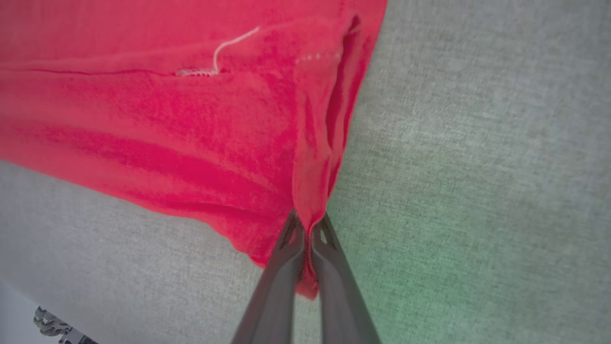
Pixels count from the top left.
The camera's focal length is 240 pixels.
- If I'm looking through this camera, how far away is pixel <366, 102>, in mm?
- 94 millimeters
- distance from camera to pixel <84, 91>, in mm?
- 117 millimeters
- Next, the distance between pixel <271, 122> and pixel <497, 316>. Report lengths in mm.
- 119 millimeters
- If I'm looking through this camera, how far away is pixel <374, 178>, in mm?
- 95 millimeters
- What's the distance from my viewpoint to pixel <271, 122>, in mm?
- 97 millimeters
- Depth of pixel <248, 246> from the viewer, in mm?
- 102 millimeters
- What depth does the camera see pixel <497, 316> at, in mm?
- 90 millimeters
